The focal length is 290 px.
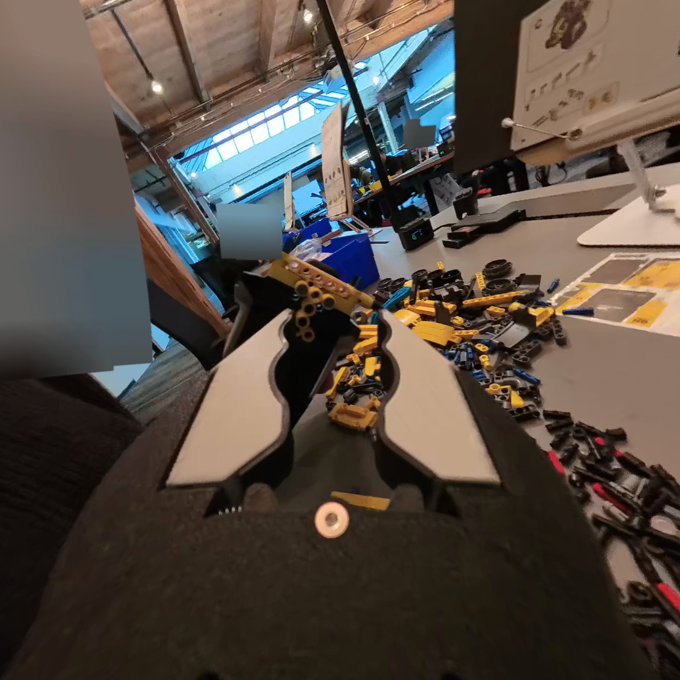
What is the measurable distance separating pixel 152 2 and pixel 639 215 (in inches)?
198.64

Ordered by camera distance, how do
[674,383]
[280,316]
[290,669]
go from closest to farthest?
[290,669]
[280,316]
[674,383]

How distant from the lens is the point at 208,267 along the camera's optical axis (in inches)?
93.34

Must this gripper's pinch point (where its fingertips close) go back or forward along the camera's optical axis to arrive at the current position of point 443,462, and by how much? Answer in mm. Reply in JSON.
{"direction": "back", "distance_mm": 86}

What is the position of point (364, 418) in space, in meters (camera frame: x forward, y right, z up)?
(0.284, 0.025, -0.078)

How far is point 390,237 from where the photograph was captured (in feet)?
3.876

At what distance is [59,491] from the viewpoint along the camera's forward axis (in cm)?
17.5

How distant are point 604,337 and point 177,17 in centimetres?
498.6

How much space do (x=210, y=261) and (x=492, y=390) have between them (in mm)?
2540

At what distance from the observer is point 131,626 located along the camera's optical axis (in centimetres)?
4.0

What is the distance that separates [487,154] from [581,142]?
0.109 m

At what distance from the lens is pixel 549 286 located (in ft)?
1.115

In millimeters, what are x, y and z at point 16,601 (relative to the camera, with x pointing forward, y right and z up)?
(134, -152, -123)

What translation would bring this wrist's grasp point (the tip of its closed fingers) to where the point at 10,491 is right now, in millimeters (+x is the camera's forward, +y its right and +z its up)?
(3, -179, -97)

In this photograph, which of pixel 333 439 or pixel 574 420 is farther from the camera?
pixel 333 439

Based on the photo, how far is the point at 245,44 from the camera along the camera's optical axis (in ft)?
14.780

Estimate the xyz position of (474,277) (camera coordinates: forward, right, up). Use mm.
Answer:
(435, 205, 95)

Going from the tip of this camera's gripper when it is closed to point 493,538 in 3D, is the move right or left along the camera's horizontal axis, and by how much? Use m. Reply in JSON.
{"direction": "right", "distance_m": 0.029}

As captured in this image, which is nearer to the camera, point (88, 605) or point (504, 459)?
point (88, 605)

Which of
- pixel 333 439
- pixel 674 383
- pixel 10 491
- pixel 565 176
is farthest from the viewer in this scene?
pixel 565 176

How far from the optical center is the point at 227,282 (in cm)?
229.7

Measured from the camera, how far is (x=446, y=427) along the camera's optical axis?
0.075 metres

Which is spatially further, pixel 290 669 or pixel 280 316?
pixel 280 316

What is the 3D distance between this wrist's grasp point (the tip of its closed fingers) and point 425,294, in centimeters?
34.7

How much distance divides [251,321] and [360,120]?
1818 mm

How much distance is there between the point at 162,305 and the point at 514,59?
1.412m

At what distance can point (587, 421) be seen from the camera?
19.4cm
